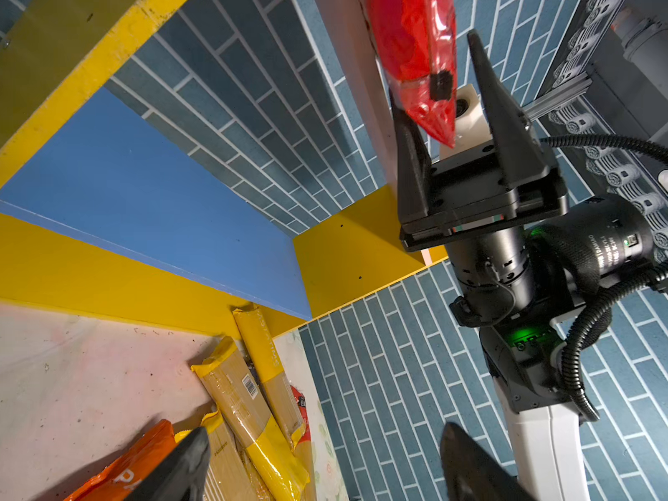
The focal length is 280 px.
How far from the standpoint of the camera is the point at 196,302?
0.497m

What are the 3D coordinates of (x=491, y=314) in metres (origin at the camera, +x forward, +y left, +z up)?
(0.229, -0.126, -0.049)

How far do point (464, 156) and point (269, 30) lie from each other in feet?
1.165

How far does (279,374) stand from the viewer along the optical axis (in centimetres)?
57.4

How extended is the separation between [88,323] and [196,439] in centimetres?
36.4

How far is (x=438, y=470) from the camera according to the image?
695 mm

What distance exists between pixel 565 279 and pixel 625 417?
0.677m

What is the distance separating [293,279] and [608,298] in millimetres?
490

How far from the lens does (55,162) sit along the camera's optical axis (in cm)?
24.0

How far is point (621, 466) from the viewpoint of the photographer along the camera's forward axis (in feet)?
1.923

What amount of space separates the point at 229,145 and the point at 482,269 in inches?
19.50

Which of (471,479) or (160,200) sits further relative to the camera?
(160,200)

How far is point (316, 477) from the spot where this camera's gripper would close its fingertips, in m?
0.679

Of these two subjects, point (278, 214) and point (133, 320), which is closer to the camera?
point (133, 320)

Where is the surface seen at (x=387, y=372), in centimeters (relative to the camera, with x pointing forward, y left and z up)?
(79.2, -15.0, -33.1)

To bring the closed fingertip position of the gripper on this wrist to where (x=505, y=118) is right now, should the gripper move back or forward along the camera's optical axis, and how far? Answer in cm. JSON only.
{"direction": "forward", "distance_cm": 6.1}

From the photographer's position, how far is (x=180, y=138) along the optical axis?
48.9cm

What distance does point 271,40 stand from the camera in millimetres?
419

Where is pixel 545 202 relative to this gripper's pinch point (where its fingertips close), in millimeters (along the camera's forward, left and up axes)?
(68, -117, 81)

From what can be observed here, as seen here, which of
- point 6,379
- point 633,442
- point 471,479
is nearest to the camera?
point 471,479

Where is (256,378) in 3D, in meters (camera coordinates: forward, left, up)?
(0.553, 0.160, -0.246)

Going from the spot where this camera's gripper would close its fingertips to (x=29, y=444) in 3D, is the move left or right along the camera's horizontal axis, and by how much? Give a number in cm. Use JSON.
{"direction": "left", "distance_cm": 28.2}

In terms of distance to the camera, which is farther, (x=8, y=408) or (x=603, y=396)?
(x=603, y=396)

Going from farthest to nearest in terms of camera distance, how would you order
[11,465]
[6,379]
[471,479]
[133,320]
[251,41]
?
[251,41] > [133,320] > [6,379] > [11,465] > [471,479]

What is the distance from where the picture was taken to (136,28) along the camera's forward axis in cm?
14.7

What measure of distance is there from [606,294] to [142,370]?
1.634ft

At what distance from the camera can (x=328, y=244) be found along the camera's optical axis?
0.650m
